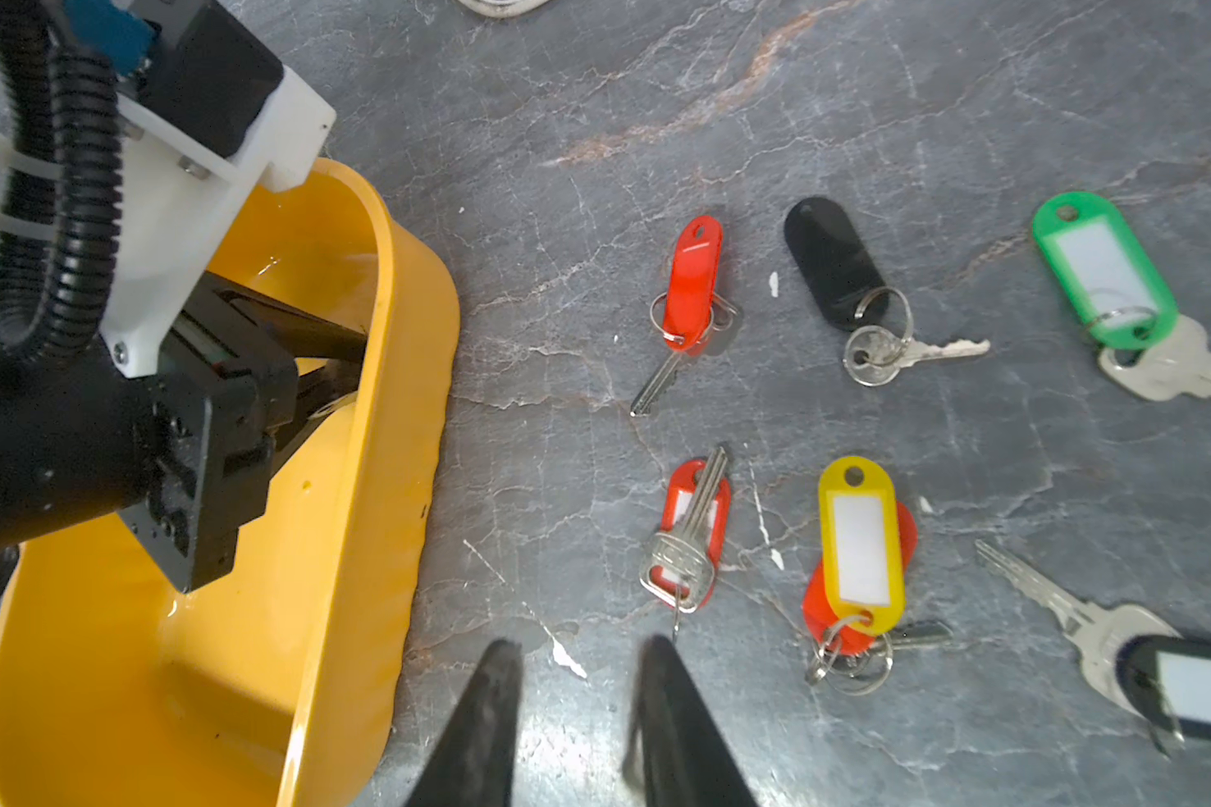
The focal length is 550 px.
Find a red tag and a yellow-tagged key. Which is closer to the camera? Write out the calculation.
Red tag: at (696, 262), depth ~ 20.3 cm
Yellow-tagged key: at (865, 590), depth ~ 16.7 cm
Comparison: 16.7 < 20.3
Closer to the camera: yellow-tagged key
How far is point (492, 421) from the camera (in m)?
0.234
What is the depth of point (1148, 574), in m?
0.153
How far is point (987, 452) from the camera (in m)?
0.171
